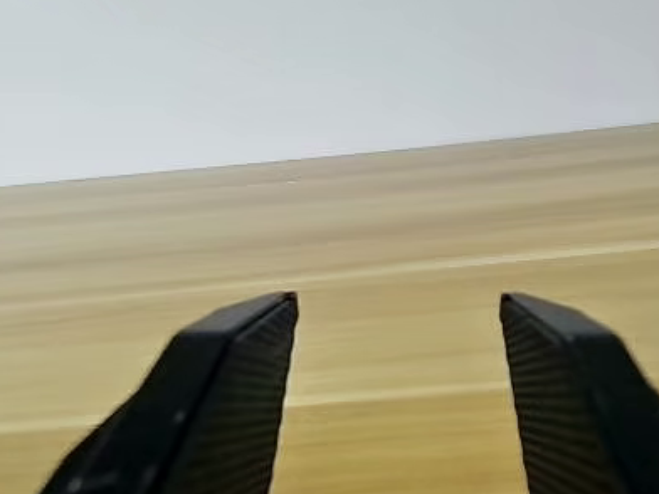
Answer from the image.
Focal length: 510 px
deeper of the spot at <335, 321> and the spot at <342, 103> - the spot at <342, 103>
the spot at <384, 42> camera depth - 20 in
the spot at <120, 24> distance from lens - 21 in
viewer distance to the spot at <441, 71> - 21 in
